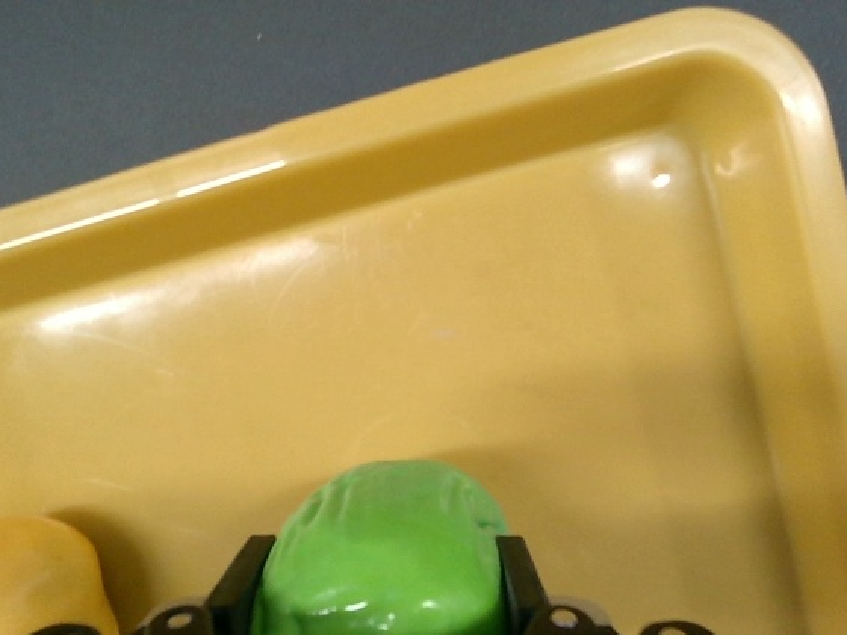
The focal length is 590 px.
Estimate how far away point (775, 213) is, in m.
0.173
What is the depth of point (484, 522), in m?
0.145
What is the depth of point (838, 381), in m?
0.169
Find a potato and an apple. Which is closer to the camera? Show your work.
Potato: pixel (9, 591), depth ≈ 15.9 cm
Apple: pixel (378, 597), depth ≈ 12.0 cm
Compare the depths: 12.0 < 15.9
Answer: apple
